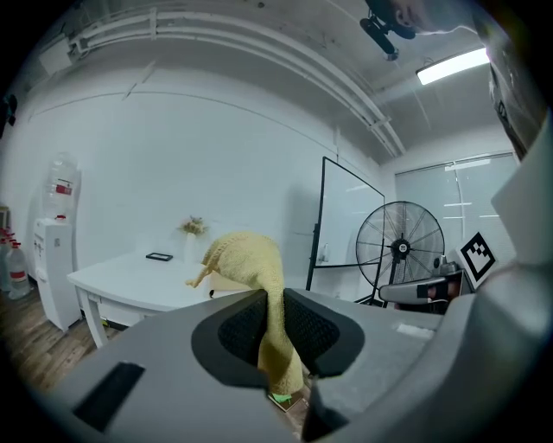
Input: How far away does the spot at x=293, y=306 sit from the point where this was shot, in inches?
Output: Roughly 3.4 inches.
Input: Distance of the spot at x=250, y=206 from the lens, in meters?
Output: Around 1.051 meters.
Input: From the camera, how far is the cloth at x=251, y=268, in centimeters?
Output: The depth is 11.2 centimeters.
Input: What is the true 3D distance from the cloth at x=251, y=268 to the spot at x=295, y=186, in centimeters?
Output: Straight line: 122.1 centimeters.
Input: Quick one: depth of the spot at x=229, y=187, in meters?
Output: That's 0.980 meters.
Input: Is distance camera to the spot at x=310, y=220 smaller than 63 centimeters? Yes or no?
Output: no
